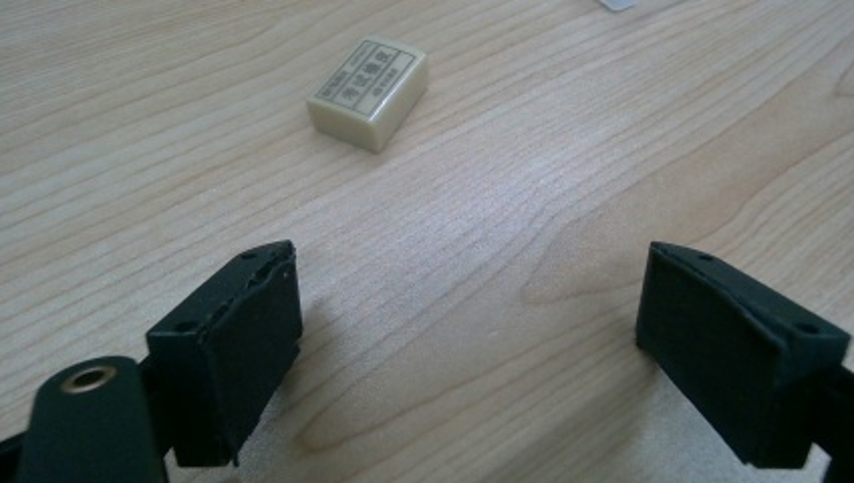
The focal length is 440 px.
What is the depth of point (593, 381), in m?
0.097
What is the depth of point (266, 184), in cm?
12.2
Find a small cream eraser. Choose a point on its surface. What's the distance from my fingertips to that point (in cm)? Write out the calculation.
Where the fingertips would meet: at (464, 270), depth ≈ 11.4 cm
Small cream eraser: at (363, 101), depth ≈ 11.9 cm
Forward = object depth − fingertip depth = 11.9 − 11.4 = 0.5 cm
Right of the fingertips ≈ -2.7 cm
Down from the fingertips ≈ -4.6 cm
Distance = √(forward² + right² + down²) = √(0.5² + (-2.7)² + (-4.6)²) = 5.4 cm
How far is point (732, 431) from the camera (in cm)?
6.8
